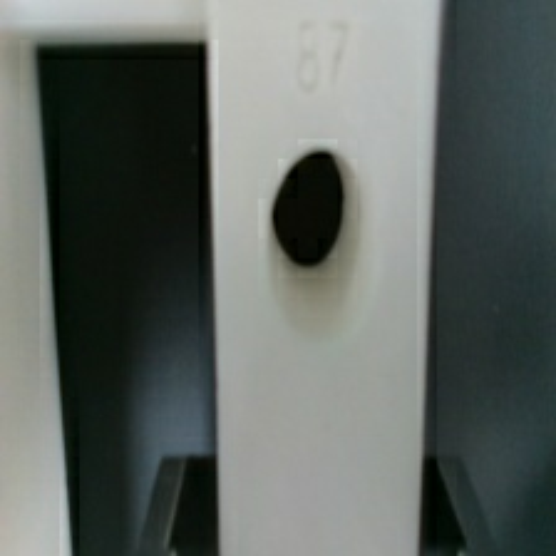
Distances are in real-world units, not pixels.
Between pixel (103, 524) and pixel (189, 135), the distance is 6 centimetres.
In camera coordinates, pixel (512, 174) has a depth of 8 centimetres.
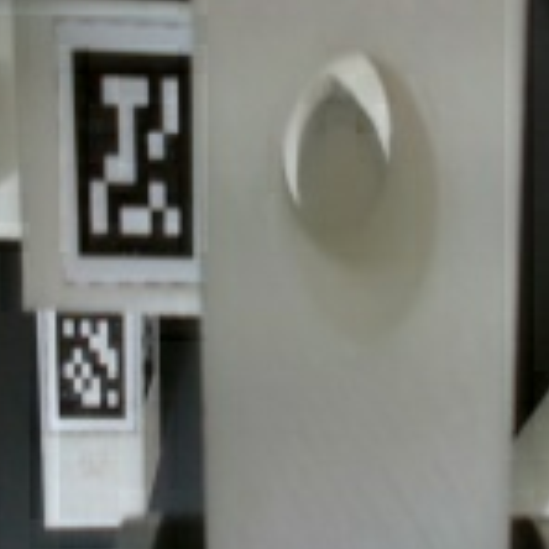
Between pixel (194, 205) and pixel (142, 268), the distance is 1 centimetre.
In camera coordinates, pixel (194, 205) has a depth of 10 centimetres.
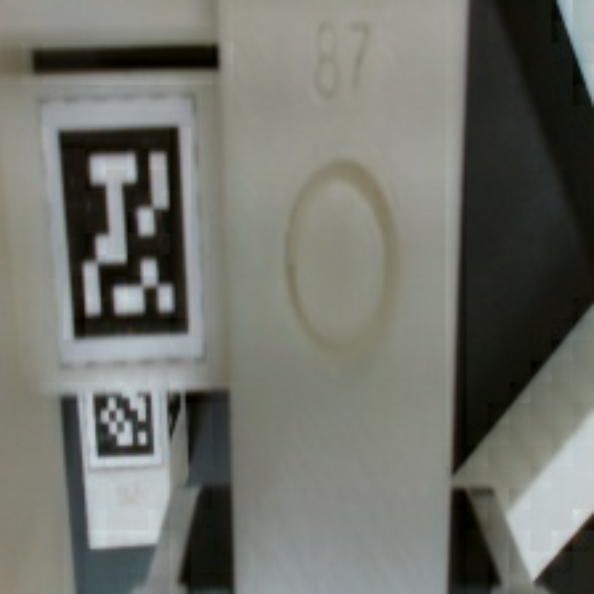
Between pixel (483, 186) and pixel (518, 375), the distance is 5 centimetres.
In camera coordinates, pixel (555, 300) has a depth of 17 centimetres.
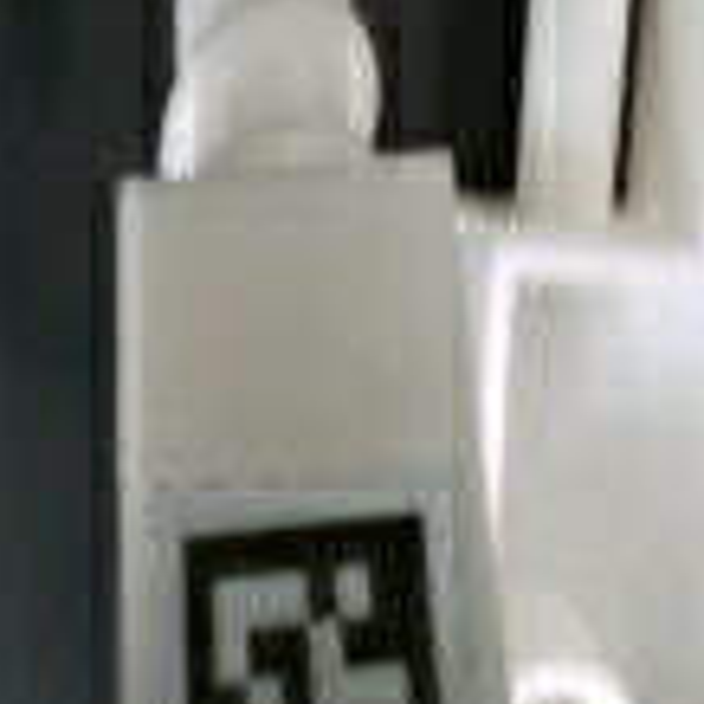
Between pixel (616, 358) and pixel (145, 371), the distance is 13 centimetres.
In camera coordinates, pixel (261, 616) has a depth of 7 centimetres.
